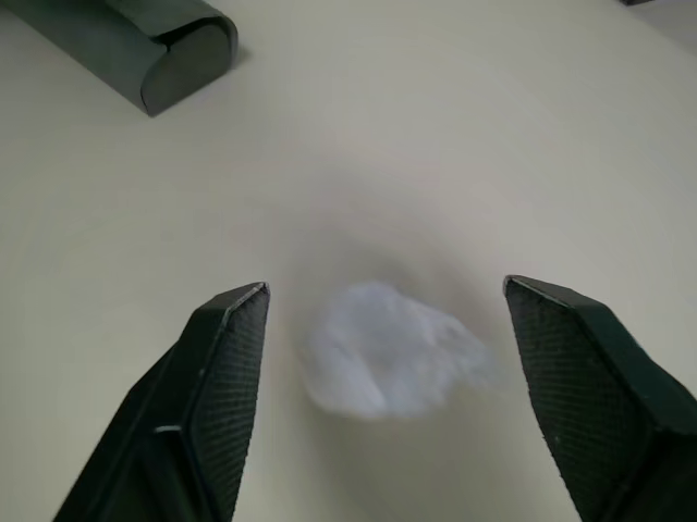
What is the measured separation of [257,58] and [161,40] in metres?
0.06

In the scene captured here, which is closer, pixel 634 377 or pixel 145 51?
pixel 634 377

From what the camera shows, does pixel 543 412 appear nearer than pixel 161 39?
Yes

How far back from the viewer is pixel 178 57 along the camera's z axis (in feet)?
0.64

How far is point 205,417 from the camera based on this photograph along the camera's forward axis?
62 millimetres

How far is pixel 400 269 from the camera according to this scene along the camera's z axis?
16.0 cm

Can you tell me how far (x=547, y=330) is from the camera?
0.266 feet

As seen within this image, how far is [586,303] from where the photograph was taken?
0.07 meters

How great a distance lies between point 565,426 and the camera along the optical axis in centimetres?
7.3

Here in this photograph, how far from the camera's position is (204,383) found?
62mm

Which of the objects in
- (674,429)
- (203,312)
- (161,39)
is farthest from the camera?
(161,39)

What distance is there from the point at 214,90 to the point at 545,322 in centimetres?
19.5

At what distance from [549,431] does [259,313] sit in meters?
0.06

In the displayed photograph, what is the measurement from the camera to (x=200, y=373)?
63 millimetres

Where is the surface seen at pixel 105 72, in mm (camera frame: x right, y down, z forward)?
(-113, -89, 200)

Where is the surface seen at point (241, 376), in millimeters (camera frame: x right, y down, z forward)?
(-18, 21, 77)

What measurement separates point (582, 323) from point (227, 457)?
6.2 centimetres
